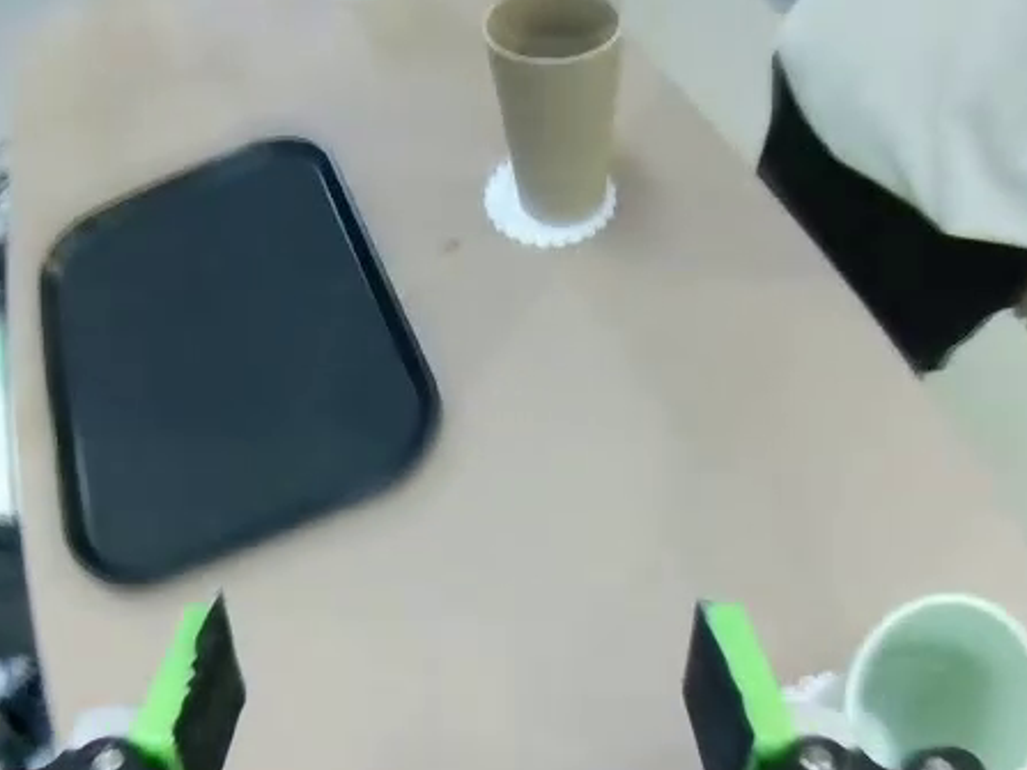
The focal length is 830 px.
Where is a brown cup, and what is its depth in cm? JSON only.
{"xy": [557, 31], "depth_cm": 50.0}
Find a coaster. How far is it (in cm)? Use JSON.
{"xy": [515, 224], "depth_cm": 59.4}
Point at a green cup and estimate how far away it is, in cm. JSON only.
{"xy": [950, 672], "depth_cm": 29.3}
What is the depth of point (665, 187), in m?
0.59
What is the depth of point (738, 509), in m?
0.47
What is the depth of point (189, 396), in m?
0.56
